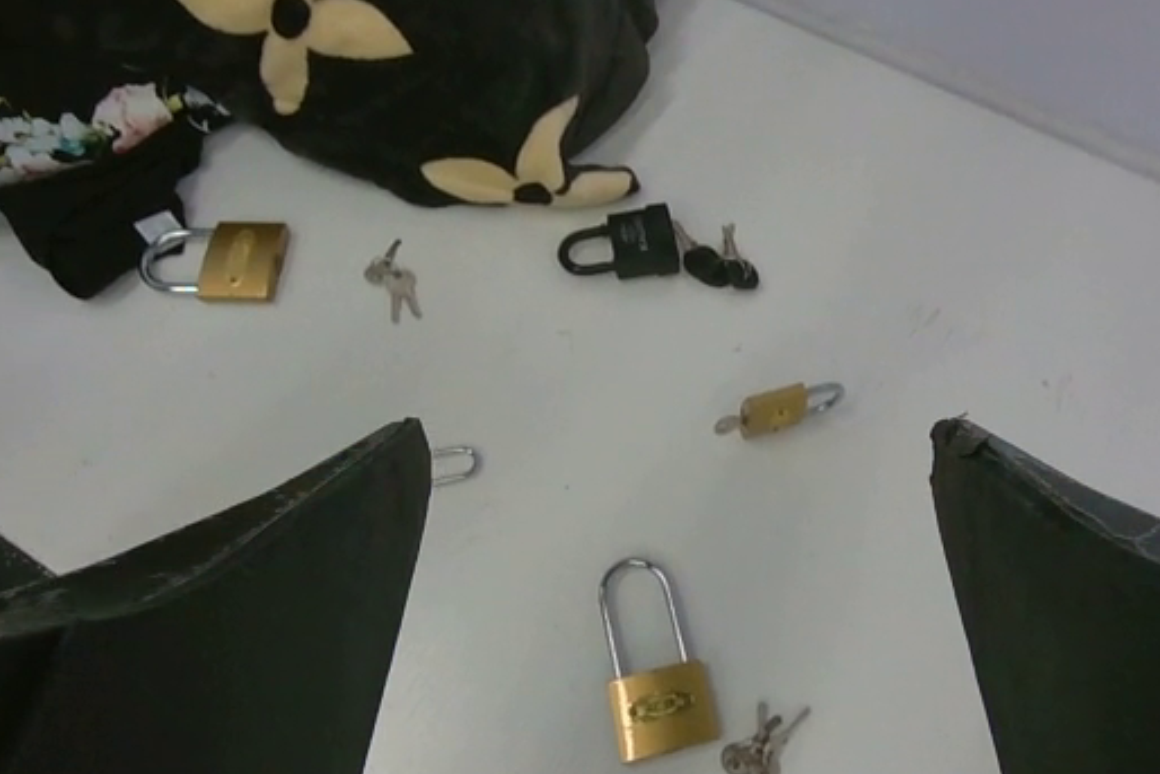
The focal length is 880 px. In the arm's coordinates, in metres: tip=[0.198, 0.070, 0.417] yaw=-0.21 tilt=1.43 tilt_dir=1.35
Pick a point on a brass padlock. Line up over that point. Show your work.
Brass padlock: pixel (784, 407)
Where the gripper would land: (651, 735)
Gap right in the picture ≈ 0.083 m
Gap up in the picture ≈ 0.196 m
Picture right, in the arm's axes = (cos(yaw), sin(yaw)) = (cos(-0.21), sin(-0.21)) = (0.978, -0.208)
Picture up, in the arm's axes = (-sin(yaw), cos(yaw)) = (0.208, 0.978)
Move = gap right · picture right + gap up · picture up = 0.083 · (0.978, -0.208) + 0.196 · (0.208, 0.978) = (0.122, 0.174) m
New position = tip + move = (0.198, 0.070) + (0.122, 0.174) = (0.320, 0.244) m
Length of the move = √(0.122² + 0.174²) = 0.213 m
Lined up already (within 0.02 m)? 0.213 ≥ 0.02, so no
